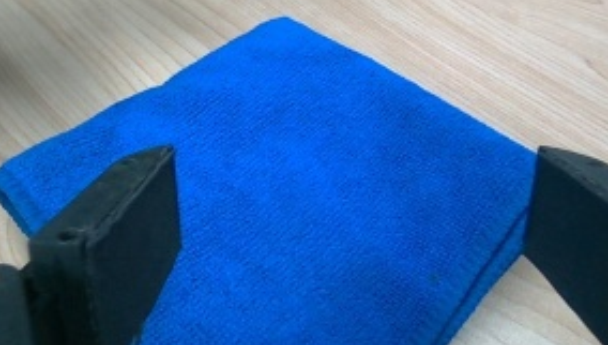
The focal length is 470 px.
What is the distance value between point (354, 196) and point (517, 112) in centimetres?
9.2

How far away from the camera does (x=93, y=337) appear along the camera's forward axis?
0.07 meters

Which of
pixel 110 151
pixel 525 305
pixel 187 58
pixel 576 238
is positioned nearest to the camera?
pixel 576 238

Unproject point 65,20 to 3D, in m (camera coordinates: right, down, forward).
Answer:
(-0.140, -0.089, 0.268)

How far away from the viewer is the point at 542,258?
0.09 meters

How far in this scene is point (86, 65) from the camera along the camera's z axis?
0.24 metres

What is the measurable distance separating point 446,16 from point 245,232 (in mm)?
167

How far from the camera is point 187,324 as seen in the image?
0.14 metres

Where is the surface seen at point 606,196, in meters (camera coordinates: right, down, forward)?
(0.049, 0.004, 0.074)

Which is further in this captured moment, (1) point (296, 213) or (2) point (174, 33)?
(2) point (174, 33)

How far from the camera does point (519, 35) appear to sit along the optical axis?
0.764 feet

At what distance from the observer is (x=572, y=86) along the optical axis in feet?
0.69

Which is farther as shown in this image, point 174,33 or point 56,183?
point 174,33

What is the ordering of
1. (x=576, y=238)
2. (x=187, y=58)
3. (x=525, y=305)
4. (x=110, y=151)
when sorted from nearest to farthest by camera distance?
1. (x=576, y=238)
2. (x=525, y=305)
3. (x=110, y=151)
4. (x=187, y=58)

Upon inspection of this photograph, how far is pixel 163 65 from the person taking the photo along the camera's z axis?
9.36 inches

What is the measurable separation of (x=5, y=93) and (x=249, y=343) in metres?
0.19

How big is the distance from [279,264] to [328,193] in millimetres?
31

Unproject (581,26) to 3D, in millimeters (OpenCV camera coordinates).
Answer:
(144, -76, 233)

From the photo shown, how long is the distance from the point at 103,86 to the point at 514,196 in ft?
0.64

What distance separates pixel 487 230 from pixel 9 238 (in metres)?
0.18

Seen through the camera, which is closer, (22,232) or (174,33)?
(22,232)

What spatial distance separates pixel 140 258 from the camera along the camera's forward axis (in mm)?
81

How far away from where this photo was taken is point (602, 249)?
76 mm
